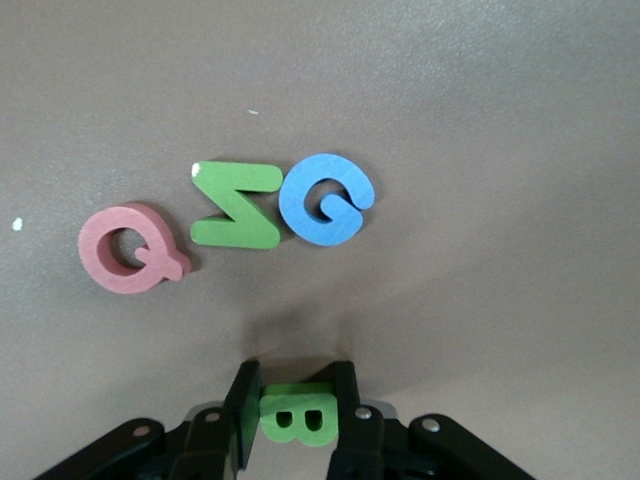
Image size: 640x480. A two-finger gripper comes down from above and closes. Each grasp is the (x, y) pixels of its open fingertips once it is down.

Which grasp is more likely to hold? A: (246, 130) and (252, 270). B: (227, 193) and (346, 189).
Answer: A

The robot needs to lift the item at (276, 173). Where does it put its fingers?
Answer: [[278, 123], [286, 270]]

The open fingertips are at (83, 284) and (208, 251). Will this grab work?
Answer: No

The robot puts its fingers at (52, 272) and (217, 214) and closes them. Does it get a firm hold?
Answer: No

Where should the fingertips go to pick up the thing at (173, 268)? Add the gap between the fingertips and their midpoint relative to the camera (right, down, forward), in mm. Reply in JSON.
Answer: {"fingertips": [[92, 180], [174, 313]], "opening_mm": 57, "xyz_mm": [-70, 3, 144]}

